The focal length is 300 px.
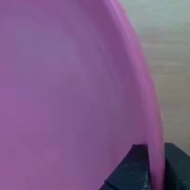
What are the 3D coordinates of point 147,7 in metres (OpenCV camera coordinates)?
(0.028, -0.046, 0.158)

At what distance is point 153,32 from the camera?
0.153 metres

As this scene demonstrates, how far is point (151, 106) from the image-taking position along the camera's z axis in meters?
0.085

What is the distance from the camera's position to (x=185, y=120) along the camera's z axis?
0.134m

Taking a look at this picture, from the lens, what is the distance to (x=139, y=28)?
15.8 cm

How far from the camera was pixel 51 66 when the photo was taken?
14.9 centimetres

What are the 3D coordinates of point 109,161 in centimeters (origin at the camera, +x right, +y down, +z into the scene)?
(0.7, 2.8, 12.7)

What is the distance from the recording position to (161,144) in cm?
8.6

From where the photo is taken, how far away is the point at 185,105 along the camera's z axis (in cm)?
13.5

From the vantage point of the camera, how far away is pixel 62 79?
145 mm

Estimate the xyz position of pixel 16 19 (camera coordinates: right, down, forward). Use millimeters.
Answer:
(-40, -39, 159)

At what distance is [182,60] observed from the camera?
0.141m
